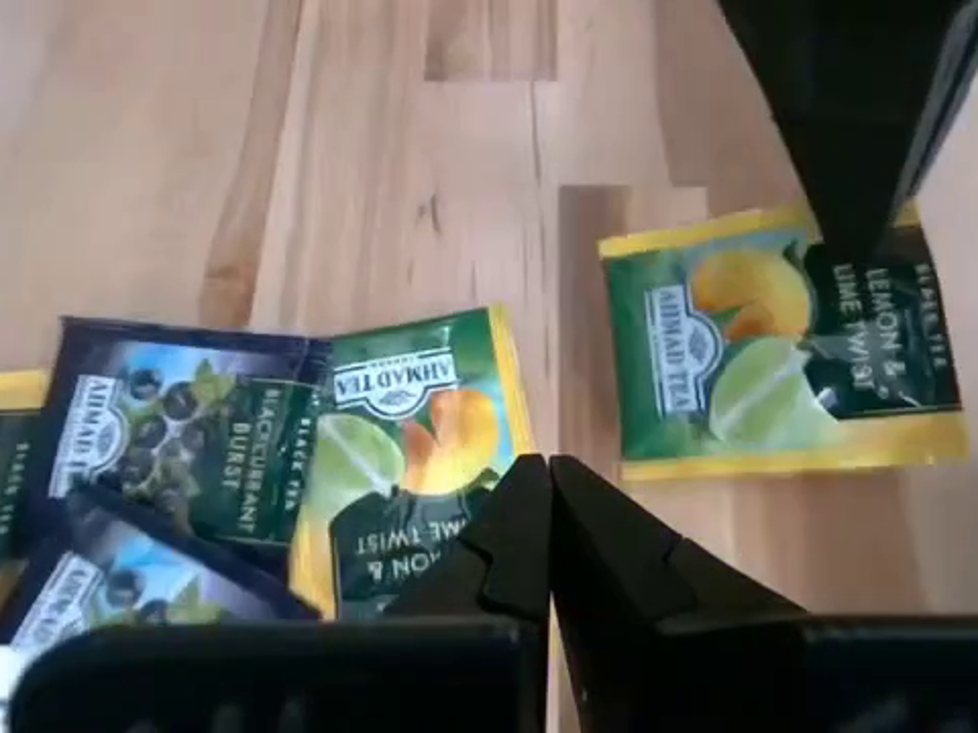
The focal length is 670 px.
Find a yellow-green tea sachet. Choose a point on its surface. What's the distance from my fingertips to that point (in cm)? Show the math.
Where the fingertips would meet: at (557, 481), depth ≈ 10.9 cm
Yellow-green tea sachet: at (787, 367), depth ≈ 17.3 cm
Ahead = object depth - fingertip depth = 17.3 - 10.9 = 6.4 cm
Right of the fingertips ≈ 6.6 cm
Down from the fingertips ≈ -1.9 cm
Distance = sqrt(ahead^2 + right^2 + down^2) = sqrt(6.4^2 + 6.6^2 + (-1.9)^2) = 9.4 cm
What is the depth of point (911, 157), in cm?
12.8
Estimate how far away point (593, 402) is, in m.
0.176
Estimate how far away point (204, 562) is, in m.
0.160
